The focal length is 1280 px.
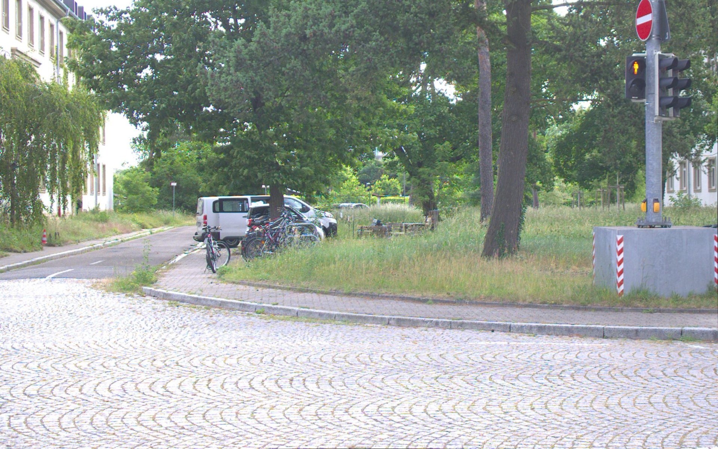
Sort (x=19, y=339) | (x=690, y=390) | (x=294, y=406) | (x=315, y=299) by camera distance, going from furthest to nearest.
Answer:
(x=315, y=299)
(x=19, y=339)
(x=690, y=390)
(x=294, y=406)

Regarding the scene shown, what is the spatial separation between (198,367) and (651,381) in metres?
4.03

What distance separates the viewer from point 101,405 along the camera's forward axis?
9.66 m

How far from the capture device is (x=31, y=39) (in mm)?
59599

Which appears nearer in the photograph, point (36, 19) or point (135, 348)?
point (135, 348)

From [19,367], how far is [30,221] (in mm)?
36252

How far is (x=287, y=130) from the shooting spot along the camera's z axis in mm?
36639

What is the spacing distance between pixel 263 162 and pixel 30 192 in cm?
1275

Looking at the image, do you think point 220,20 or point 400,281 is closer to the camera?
point 400,281

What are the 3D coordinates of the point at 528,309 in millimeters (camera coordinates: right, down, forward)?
(2357, 1230, 17601)

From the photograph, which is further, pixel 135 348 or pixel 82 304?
pixel 82 304

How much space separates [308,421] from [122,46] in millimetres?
29557

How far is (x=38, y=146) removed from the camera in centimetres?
4725

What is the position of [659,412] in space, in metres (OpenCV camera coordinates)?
(2.18, 1.37, 9.20)

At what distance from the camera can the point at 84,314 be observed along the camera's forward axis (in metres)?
17.8

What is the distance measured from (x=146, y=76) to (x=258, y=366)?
84.6 feet

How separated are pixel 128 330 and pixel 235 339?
78.0 inches

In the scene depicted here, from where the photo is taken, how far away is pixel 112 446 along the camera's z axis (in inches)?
319

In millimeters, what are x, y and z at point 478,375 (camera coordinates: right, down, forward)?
(1043, 1326, 11001)

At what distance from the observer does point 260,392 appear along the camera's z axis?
1020 cm

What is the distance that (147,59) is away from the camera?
37.3m

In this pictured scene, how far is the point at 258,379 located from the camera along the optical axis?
10707 millimetres

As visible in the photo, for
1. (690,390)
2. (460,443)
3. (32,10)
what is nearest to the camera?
(460,443)
